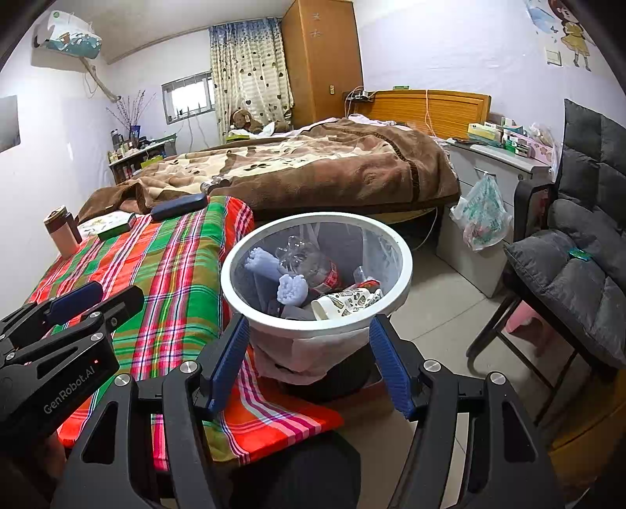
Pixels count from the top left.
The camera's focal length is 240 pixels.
Less than 90 mm between the lens and the point at (287, 466)?
no
Depth of the point at (364, 400) from the viewer? (Unit: millimetres)
Close to 410 mm.
Checking: how far is the point at (411, 127) from my camera right now? (Unit: millimetres)
That's 1316 mm.
Tell me how far it is between the point at (407, 255) and the point at (411, 127). (Unit: millimetres)
Somewhere around 1477 mm.
Between the point at (346, 177) and the point at (263, 91), which is at greater depth?
Probably the point at (263, 91).
Which of the point at (475, 189) and the point at (407, 255) is at the greater distance from the camera?
The point at (475, 189) is further away.
need distance the point at (346, 177) to the point at (364, 400)
(Unit: millimetres)
About 667 mm.
How far are the point at (263, 91) and the point at (475, 189) from each other? (Unit: millimetres)
I get 2505 mm.
